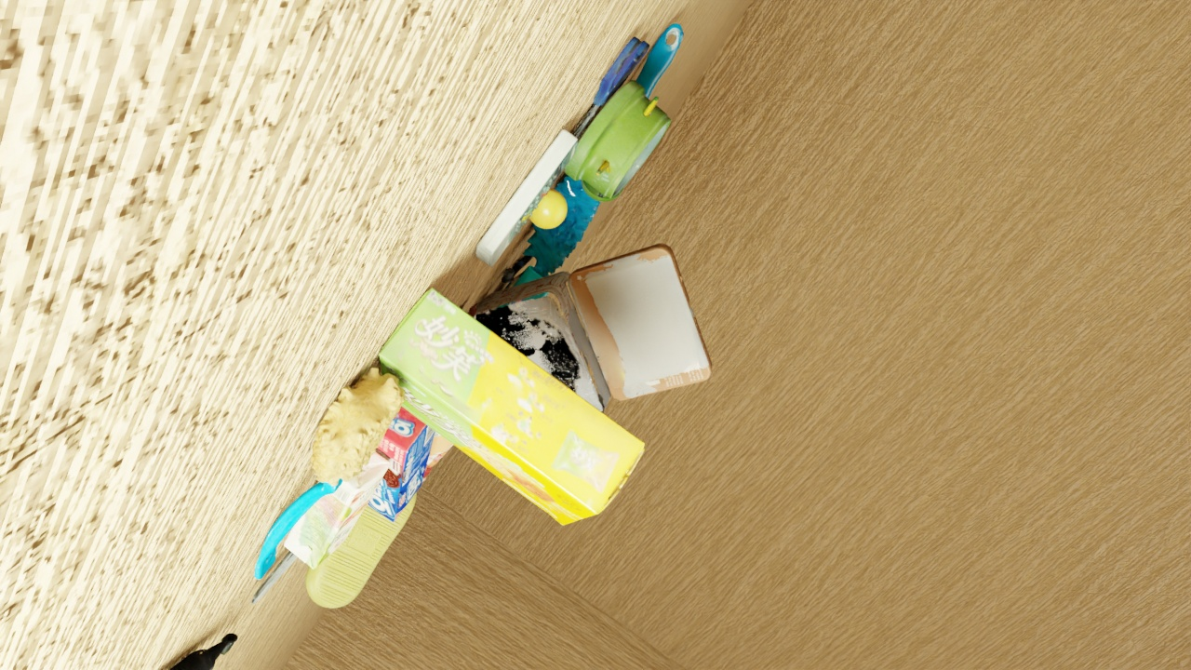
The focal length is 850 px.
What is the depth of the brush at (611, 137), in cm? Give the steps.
Opposite edges: (670, 25), (552, 272)
Real size across the view ≈ 32.1 cm
Size in the image = sqrt((670 - 552)^2 + (272 - 25)^2) = 274 px
Distance from the camera = focal length * real size / size in the image = 850 * 32.1 / 274 = 99.6 cm
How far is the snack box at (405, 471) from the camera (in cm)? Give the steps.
Opposite edges: (422, 423), (375, 510)
Real size across the view ≈ 10.0 cm
Size in the image = sqrt((422 - 375)^2 + (510 - 423)^2) = 99 px
Distance from the camera = focal length * real size / size in the image = 850 * 10.0 / 99 = 85.9 cm
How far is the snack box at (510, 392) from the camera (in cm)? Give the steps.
Opposite edges: (395, 330), (617, 494)
Real size across the view ≈ 23.0 cm
Size in the image = sqrt((617 - 395)^2 + (494 - 330)^2) = 276 px
Distance from the camera = focal length * real size / size in the image = 850 * 23.0 / 276 = 70.8 cm
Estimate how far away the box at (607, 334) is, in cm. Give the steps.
Opposite edges: (469, 312), (674, 254)
Real size across the view ≈ 25.8 cm
Size in the image = sqrt((674 - 469)^2 + (312 - 254)^2) = 213 px
Distance from the camera = focal length * real size / size in the image = 850 * 25.8 / 213 = 103.0 cm
